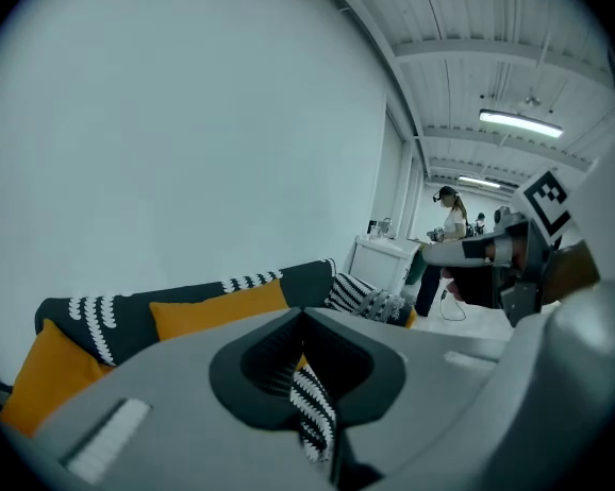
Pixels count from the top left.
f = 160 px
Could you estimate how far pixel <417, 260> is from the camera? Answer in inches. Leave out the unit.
87.8
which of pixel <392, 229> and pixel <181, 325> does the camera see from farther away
pixel <392, 229>
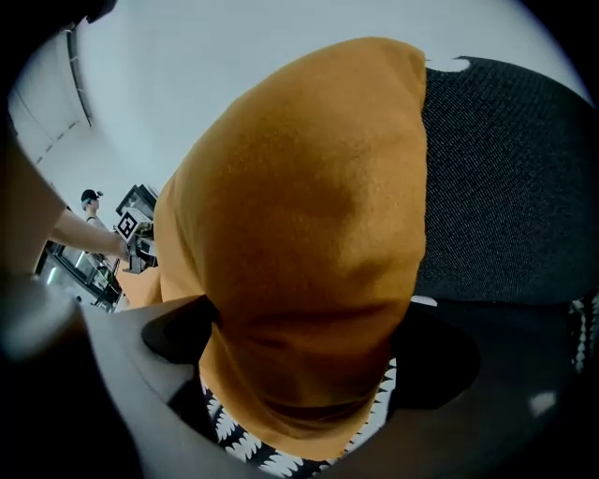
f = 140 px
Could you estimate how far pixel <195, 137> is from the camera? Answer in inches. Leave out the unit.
11.4
